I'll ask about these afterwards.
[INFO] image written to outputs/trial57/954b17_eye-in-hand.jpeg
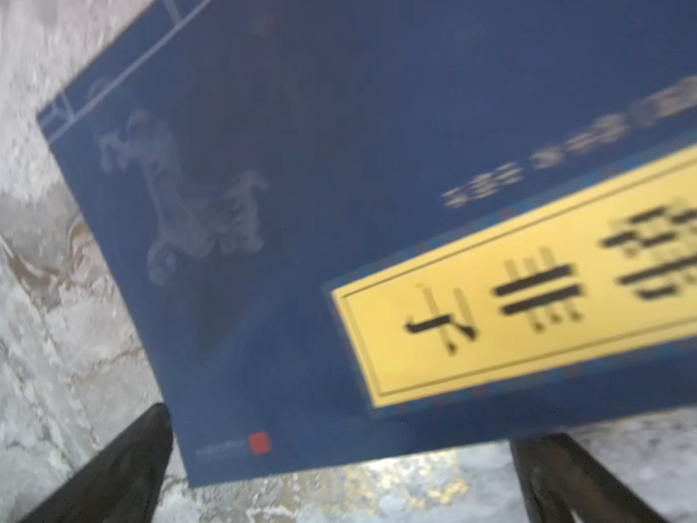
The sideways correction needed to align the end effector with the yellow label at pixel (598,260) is 5 centimetres right.
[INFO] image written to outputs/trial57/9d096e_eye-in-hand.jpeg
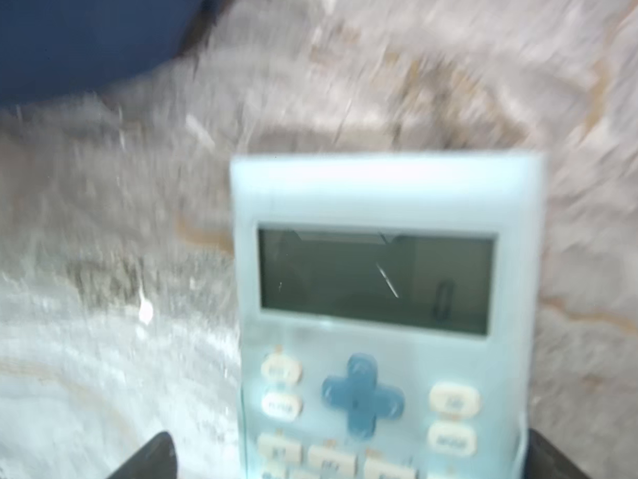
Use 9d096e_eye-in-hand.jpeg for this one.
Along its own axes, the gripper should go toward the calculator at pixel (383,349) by 1 centimetre right and 3 centimetres up.
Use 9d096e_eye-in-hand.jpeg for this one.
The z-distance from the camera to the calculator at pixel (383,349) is 9 centimetres.
